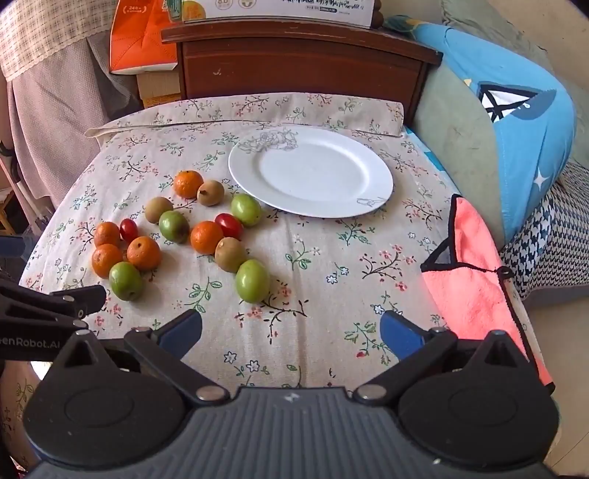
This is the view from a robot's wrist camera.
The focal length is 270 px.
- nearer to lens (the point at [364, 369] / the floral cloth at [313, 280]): the point at [364, 369]
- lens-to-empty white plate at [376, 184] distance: 0.319 m
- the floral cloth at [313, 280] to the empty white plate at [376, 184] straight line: 0.160 m
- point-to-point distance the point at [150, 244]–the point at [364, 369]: 0.204 m
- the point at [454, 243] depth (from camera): 0.251 m
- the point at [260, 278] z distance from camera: 0.205 m
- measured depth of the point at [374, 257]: 0.256 m
